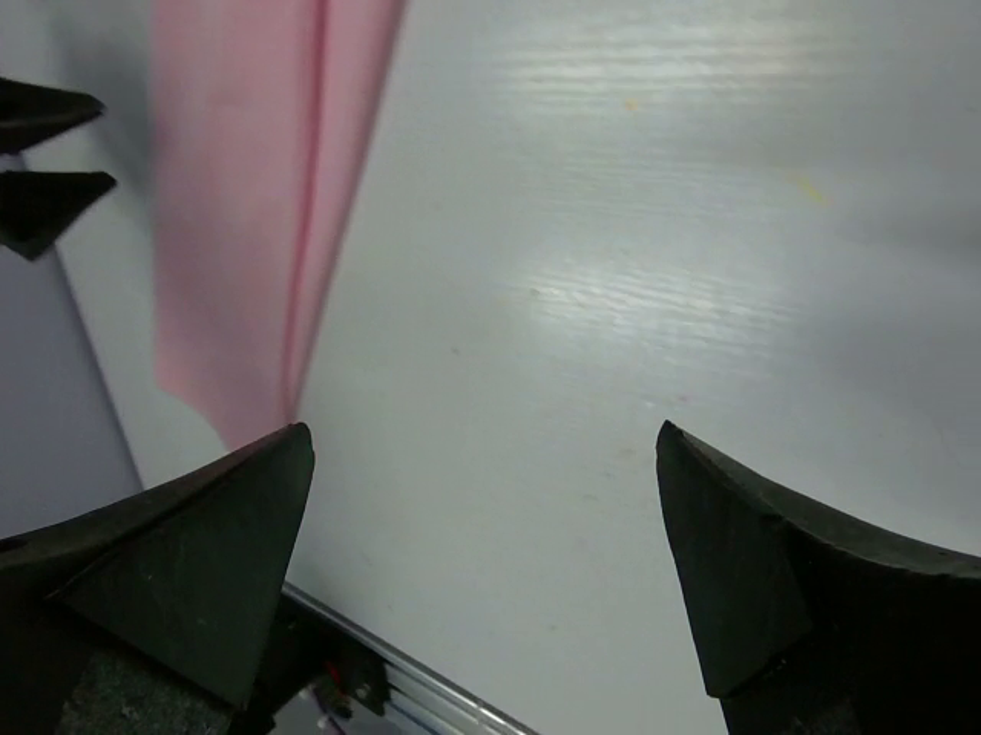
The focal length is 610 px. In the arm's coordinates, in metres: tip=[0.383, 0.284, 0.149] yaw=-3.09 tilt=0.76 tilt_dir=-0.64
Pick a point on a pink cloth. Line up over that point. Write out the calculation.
Pink cloth: at (267, 88)
Spot straight below the gripper: (682, 306)
Error right in the image ~ -0.245 m
Error up in the image ~ 0.085 m
Image right, in the arm's axes = (cos(yaw), sin(yaw)) = (cos(-3.09), sin(-3.09)) = (-0.999, -0.052)
Image up, in the arm's axes = (-sin(yaw), cos(yaw)) = (0.052, -0.999)
Move = error right * image right + error up * image up = -0.245 * (-0.999, -0.052) + 0.085 * (0.052, -0.999) = (0.249, -0.072) m
New position = tip + move = (0.383, 0.284) + (0.249, -0.072) = (0.632, 0.212) m
Distance to move = sqrt(0.249**2 + (-0.072)**2) = 0.259 m
Lined up already (within 0.02 m)? 0.259 >= 0.02, so no
